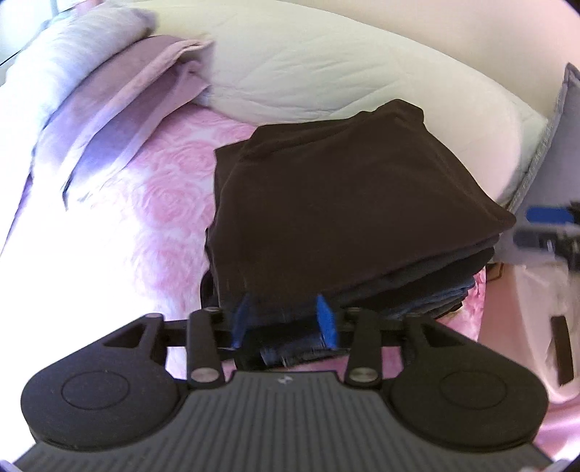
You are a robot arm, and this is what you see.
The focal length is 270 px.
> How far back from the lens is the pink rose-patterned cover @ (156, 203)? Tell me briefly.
The range from the camera to the pink rose-patterned cover @ (156, 203) is 440 mm.
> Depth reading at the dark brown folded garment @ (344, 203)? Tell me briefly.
The distance between the lens and the dark brown folded garment @ (344, 203) is 232 mm.
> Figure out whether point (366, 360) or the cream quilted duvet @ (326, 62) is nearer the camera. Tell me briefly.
Out of the cream quilted duvet @ (326, 62) and point (366, 360), closest to the camera is point (366, 360).
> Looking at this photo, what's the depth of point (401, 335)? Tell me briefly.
The camera is separated from point (401, 335) by 85 mm.
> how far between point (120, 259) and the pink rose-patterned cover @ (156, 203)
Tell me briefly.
The real-world distance between point (120, 259) and the pink rose-patterned cover @ (156, 203) is approximately 120 mm.
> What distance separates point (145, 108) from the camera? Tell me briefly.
The distance from the camera to point (145, 108) is 480 mm.
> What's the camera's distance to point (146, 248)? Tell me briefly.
The z-distance from the camera to point (146, 248) is 394 mm.
